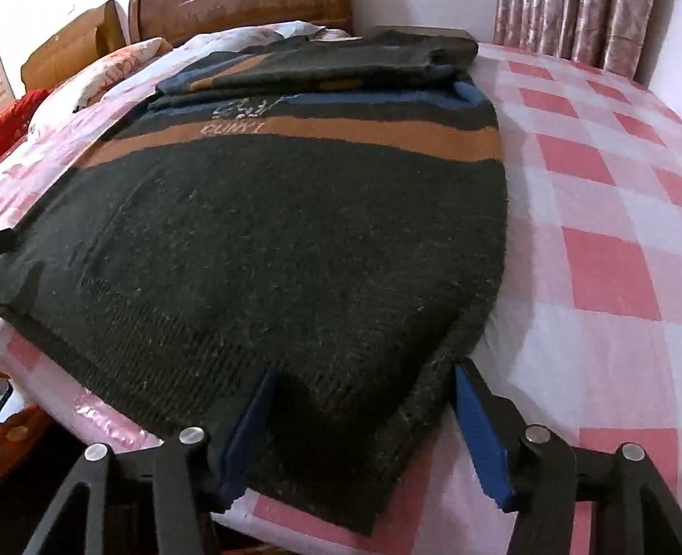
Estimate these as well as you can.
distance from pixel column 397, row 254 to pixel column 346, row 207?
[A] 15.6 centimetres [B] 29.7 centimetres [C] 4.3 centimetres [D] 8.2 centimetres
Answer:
C
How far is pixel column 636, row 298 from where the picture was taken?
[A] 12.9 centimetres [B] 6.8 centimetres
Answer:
A
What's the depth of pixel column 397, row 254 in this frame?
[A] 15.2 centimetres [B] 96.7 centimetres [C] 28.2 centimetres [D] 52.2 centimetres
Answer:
A
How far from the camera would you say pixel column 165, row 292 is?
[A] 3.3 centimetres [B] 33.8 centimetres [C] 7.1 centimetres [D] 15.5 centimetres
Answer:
D
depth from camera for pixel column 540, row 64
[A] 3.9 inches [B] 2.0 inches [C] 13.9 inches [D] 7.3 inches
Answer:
C
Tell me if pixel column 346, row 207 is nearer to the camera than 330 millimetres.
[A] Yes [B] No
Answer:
A
